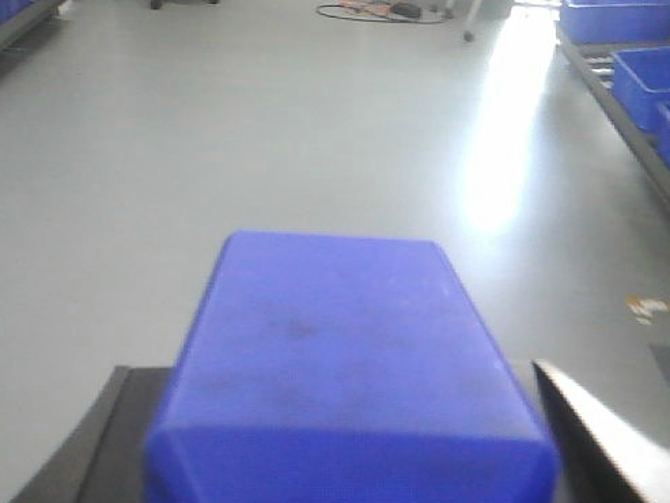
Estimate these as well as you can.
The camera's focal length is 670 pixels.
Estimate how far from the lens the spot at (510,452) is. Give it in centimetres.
Roughly 6.9 centimetres.
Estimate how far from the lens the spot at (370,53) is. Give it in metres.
Somewhere near 3.304 metres.
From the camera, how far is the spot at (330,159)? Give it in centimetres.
Approximately 235.0 centimetres.
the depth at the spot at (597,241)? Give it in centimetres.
I'd estimate 203.3 centimetres.
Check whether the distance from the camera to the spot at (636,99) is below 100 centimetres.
No.
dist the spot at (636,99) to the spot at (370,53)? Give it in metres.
Estimated: 1.451 metres.
